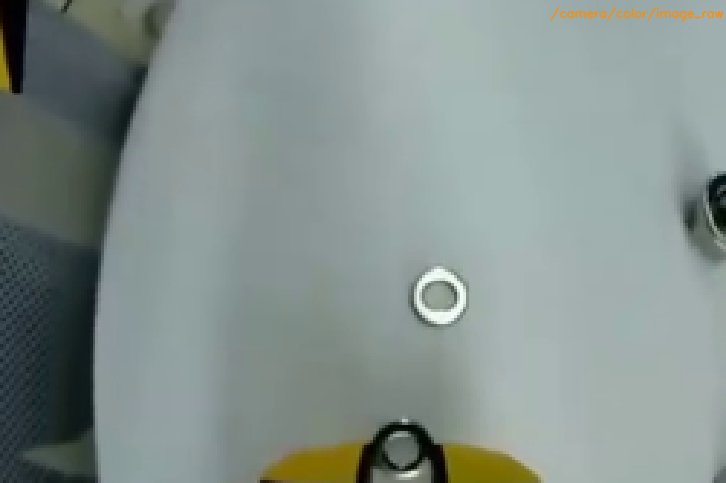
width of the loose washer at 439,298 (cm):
1.9
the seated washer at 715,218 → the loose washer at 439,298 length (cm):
11.5
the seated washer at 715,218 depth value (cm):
12.9
